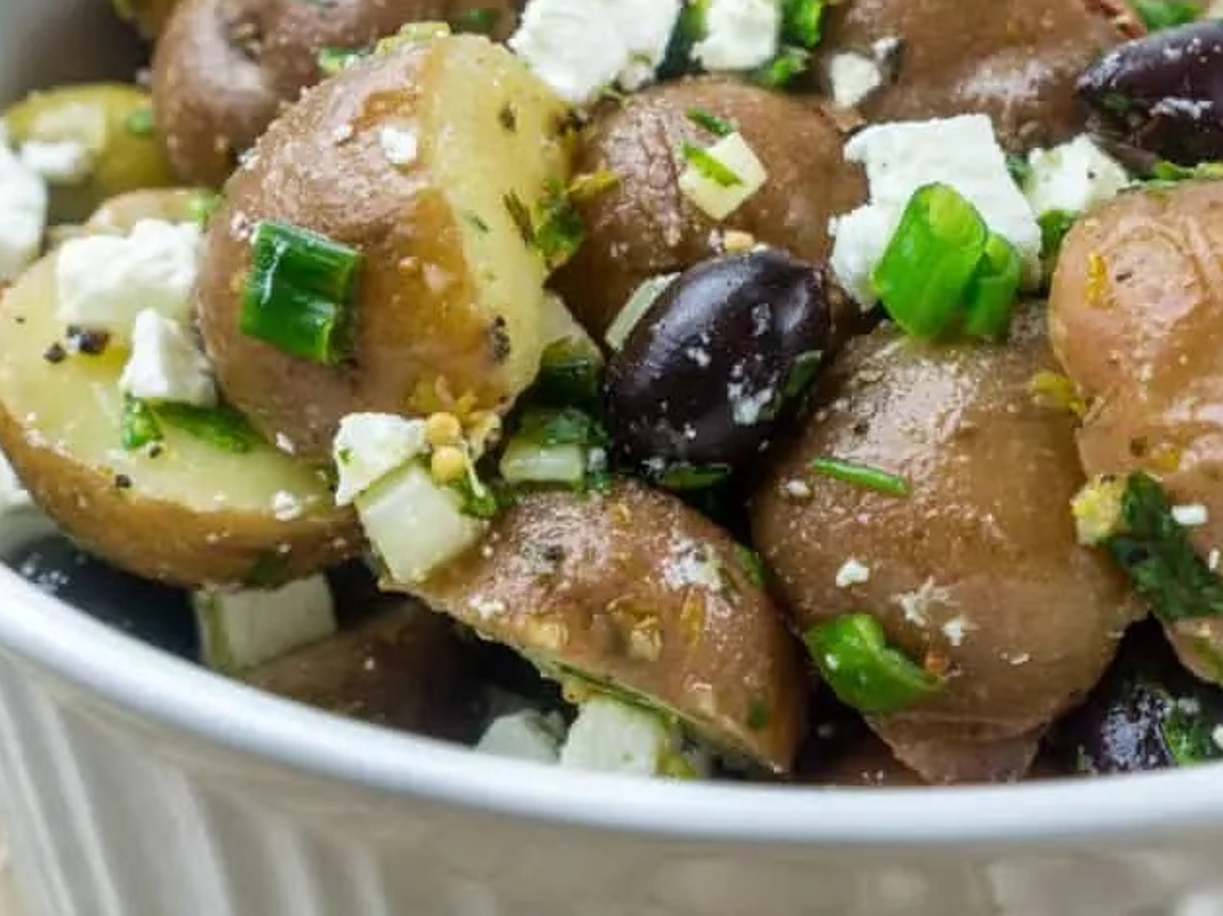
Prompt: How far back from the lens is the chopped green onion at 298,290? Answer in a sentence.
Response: The camera is separated from the chopped green onion at 298,290 by 31.7 cm.

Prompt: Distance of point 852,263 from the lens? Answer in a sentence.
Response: The z-distance from the camera to point 852,263 is 33.2 cm.

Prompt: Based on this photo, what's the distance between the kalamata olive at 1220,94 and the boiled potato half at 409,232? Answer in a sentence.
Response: The real-world distance between the kalamata olive at 1220,94 and the boiled potato half at 409,232 is approximately 7.8 cm.

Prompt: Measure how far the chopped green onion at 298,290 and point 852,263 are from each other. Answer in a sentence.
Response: As the crow flies, the chopped green onion at 298,290 to point 852,263 is 5.2 cm.

